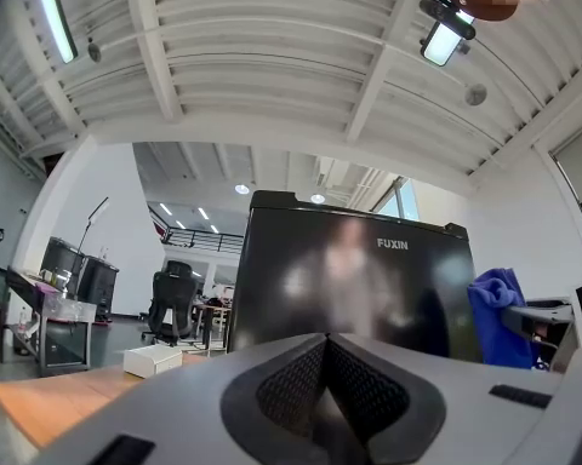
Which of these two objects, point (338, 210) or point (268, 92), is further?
point (268, 92)

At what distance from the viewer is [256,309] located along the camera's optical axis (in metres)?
0.20

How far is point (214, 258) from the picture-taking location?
5.83 metres

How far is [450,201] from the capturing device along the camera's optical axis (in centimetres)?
224.6

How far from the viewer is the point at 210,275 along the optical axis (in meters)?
5.67

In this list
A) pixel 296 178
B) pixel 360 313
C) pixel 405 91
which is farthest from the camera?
pixel 296 178

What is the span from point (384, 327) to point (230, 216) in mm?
6105

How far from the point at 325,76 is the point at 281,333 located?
193.2 cm

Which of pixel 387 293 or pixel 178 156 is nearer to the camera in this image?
pixel 387 293

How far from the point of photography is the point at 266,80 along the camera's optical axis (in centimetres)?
147.1

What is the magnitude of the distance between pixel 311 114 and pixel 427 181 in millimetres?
1612

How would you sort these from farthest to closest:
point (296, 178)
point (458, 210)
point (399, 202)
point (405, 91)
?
point (296, 178), point (399, 202), point (458, 210), point (405, 91)

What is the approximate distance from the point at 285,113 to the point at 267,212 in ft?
6.43

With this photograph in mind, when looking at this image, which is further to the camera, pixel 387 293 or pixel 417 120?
pixel 417 120

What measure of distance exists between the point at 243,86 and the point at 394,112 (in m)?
1.51

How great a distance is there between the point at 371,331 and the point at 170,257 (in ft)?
22.84

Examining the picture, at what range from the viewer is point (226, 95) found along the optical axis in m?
1.62

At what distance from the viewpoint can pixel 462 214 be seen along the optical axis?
1986 millimetres

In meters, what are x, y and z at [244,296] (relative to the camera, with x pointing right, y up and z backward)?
(-0.057, -0.074, -0.211)

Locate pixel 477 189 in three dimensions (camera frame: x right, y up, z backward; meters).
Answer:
(2.516, 0.657, -1.728)

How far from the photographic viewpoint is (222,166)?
4845 mm

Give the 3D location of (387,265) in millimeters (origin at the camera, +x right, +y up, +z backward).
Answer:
(131, -45, -226)

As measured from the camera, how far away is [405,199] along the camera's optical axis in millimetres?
4084
